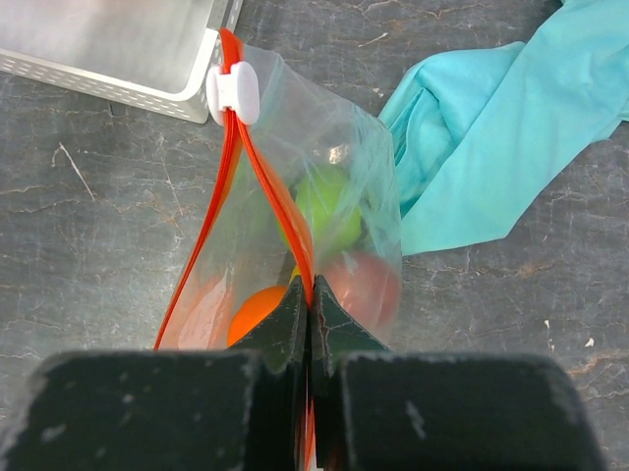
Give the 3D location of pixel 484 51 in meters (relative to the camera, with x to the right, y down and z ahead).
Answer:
(0.158, -0.173, 0.354)

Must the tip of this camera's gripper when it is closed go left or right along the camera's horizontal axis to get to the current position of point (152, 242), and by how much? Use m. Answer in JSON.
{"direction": "left", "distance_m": 0.157}

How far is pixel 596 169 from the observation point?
1.280 feet

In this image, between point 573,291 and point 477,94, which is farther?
point 573,291

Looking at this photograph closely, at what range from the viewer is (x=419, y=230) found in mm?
349

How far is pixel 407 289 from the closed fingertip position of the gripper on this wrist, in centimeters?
25.1

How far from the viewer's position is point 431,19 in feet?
1.298

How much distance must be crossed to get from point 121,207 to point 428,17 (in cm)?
37.0

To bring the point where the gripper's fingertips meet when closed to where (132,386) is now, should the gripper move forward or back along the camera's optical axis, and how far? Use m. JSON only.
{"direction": "back", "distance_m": 0.117}

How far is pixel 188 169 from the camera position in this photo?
1.251ft

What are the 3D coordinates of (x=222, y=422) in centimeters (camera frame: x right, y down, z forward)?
(-0.7, 1.5, 3.1)

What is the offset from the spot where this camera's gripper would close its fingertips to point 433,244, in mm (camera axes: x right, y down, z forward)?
(114, -9, 210)

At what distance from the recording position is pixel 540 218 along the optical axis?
386mm

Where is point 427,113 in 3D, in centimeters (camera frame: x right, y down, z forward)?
(10.8, -11.8, 36.7)

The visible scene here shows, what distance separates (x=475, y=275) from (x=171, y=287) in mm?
300

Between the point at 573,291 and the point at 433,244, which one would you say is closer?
the point at 433,244

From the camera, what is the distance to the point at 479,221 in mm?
366

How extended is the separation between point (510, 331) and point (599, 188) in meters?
0.173

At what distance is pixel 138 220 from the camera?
0.377 metres

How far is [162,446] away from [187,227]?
0.367 m

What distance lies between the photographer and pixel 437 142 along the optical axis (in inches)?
14.55

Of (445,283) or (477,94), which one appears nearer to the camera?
(477,94)

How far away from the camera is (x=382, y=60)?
39.2cm

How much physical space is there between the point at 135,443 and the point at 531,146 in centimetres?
40.3

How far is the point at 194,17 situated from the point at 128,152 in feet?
0.502
